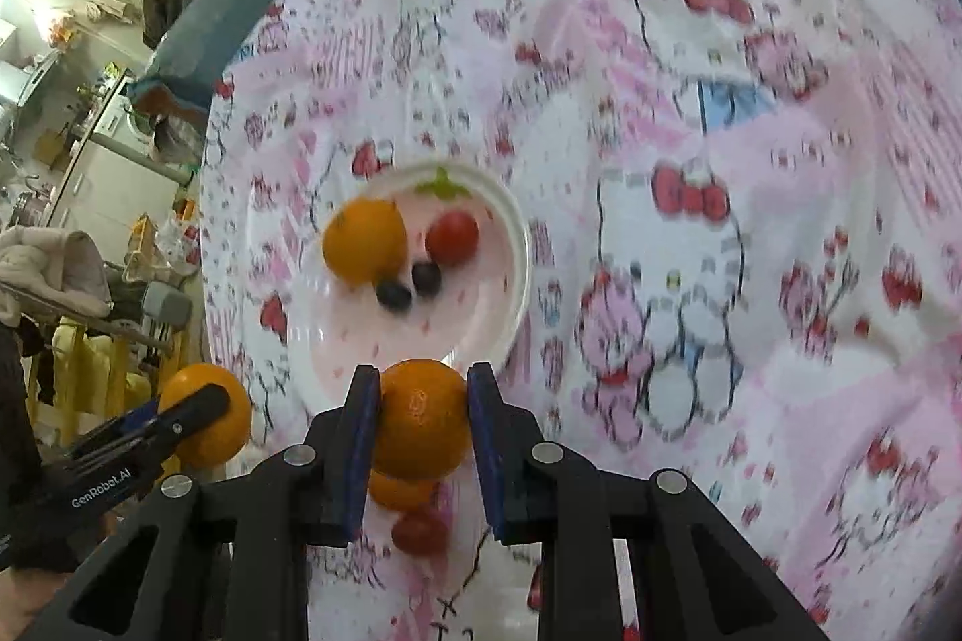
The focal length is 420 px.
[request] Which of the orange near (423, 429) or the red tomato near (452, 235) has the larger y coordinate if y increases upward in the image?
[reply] the red tomato
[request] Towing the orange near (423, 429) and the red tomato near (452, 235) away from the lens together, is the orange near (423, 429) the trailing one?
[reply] yes
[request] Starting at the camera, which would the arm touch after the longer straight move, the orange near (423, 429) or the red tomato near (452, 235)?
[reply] the red tomato
